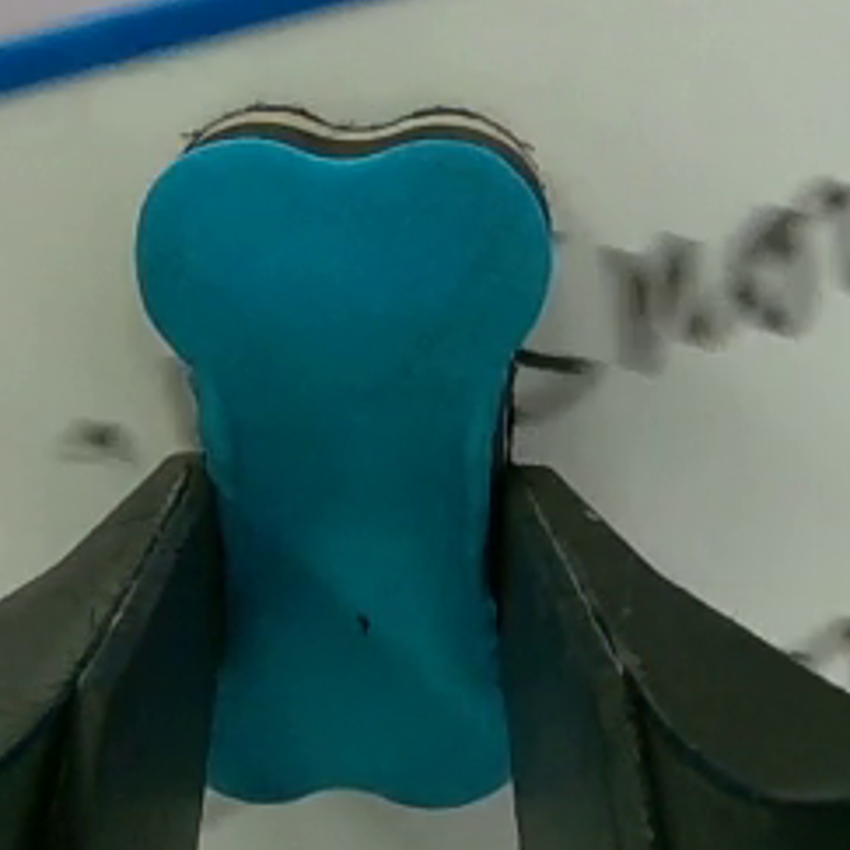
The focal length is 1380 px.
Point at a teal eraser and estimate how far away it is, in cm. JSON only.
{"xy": [337, 337], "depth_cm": 12.5}
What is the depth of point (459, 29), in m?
0.144
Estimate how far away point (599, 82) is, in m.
0.146
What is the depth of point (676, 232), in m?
0.150
